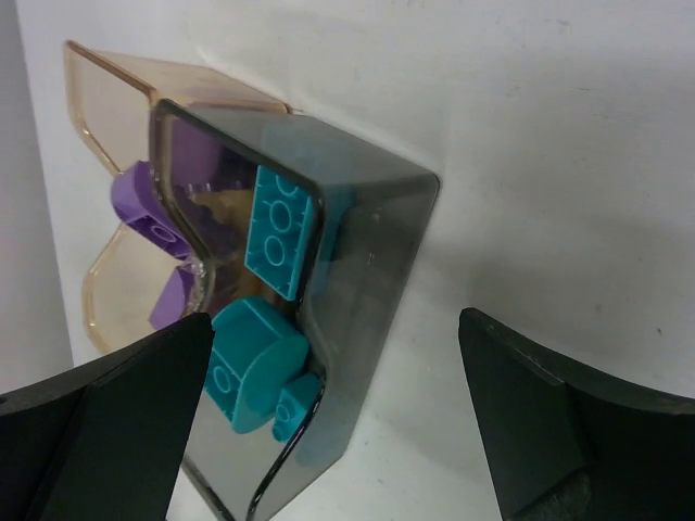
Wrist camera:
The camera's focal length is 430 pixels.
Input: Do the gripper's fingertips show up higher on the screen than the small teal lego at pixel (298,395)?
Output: yes
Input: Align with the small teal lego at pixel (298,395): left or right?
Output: left
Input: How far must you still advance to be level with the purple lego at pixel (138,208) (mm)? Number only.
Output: 67
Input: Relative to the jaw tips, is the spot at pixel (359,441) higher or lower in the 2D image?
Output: lower
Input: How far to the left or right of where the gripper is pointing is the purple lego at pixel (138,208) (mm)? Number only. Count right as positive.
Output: -93
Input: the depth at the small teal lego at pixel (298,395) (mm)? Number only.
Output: 195
